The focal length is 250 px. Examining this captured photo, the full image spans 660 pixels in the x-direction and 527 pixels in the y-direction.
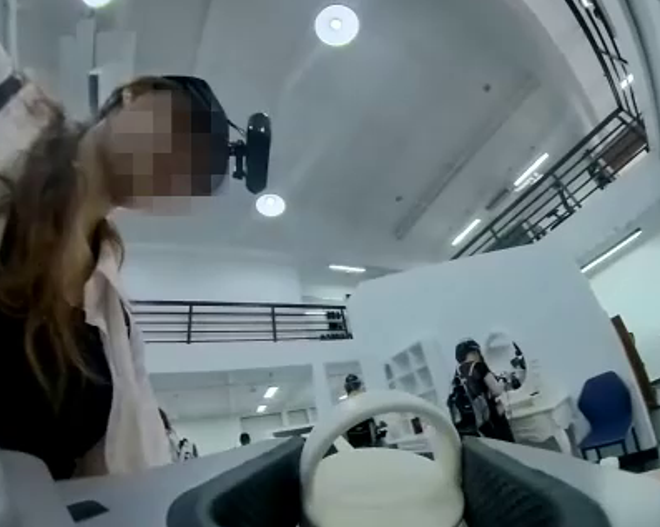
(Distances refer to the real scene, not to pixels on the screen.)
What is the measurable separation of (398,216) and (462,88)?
3403mm

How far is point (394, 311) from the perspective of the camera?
3.81 metres

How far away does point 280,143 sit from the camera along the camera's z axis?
4.87m

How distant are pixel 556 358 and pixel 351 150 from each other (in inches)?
197.55

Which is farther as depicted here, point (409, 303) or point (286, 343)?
point (286, 343)

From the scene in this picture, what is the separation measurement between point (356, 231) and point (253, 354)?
4067mm

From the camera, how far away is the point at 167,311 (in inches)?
170.55

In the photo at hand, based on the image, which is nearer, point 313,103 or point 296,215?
point 313,103

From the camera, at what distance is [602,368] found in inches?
46.43

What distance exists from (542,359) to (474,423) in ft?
3.24

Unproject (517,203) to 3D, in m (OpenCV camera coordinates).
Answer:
(3.242, -1.217, 3.723)

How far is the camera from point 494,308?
2.30 meters

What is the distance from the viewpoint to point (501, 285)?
7.583 feet

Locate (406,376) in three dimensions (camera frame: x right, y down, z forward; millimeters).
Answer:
(1023, 1549, 3097)

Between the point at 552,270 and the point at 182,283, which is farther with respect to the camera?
the point at 182,283

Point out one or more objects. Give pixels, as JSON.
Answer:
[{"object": "lid", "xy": [381, 519]}]

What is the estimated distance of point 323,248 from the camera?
22.474ft

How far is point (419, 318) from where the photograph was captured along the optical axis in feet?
10.77
